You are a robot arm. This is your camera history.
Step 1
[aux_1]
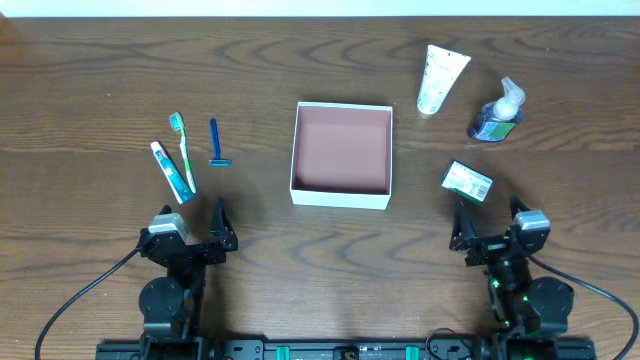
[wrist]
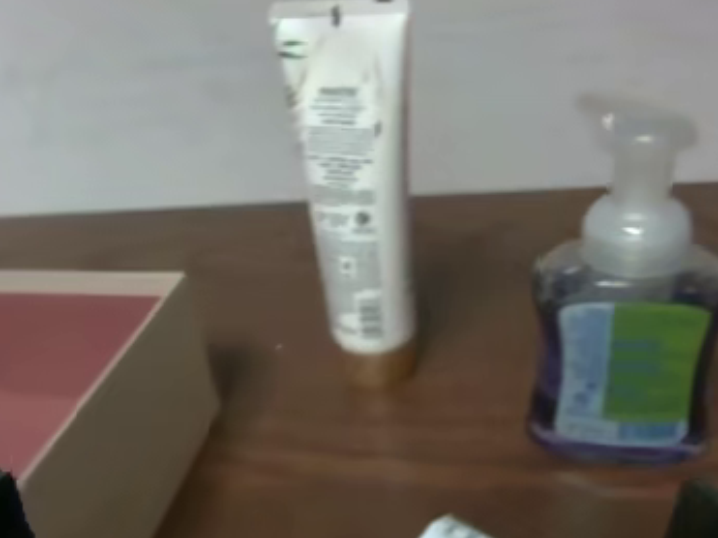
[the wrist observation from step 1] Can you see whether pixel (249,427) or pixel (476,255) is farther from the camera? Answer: Pixel (476,255)
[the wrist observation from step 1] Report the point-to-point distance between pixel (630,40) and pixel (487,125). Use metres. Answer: 0.126 meters
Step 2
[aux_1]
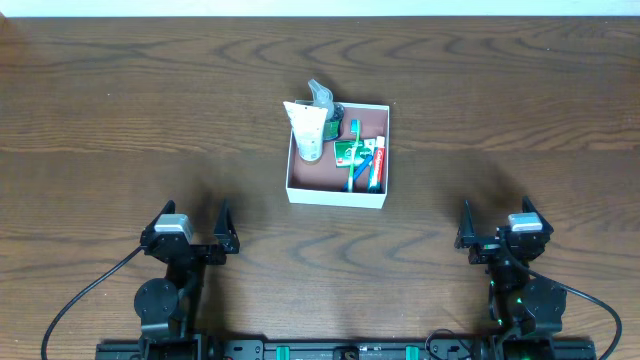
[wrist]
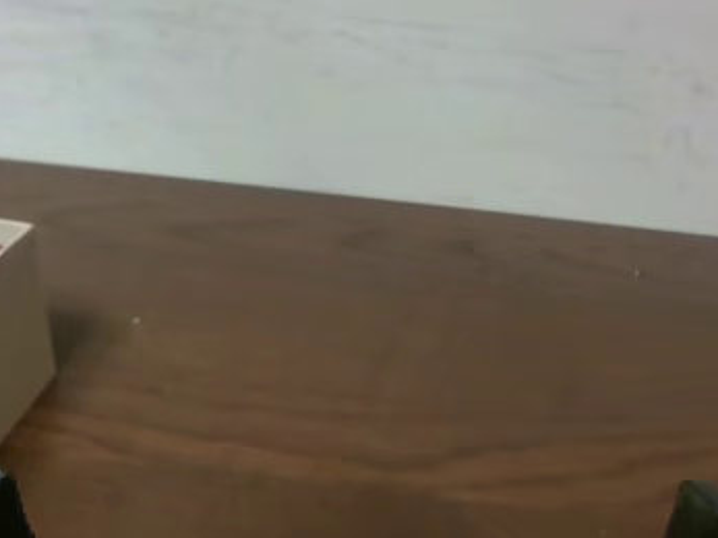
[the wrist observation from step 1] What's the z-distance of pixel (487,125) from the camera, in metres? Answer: 0.586 meters
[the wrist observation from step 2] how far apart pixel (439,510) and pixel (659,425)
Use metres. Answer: 0.154 meters
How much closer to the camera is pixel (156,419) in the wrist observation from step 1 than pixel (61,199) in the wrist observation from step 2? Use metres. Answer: 0.228 meters
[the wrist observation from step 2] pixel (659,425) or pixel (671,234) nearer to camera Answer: Pixel (659,425)
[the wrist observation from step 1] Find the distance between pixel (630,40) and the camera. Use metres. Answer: 0.538 meters
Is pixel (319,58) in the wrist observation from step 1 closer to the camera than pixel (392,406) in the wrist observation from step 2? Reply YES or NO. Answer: YES
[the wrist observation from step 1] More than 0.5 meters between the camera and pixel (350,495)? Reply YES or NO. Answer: NO
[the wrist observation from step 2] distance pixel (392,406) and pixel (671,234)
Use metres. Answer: 0.382 meters
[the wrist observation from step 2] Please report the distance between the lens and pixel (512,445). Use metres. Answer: 0.355 meters
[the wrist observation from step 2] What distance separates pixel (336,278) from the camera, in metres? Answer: 0.488 meters
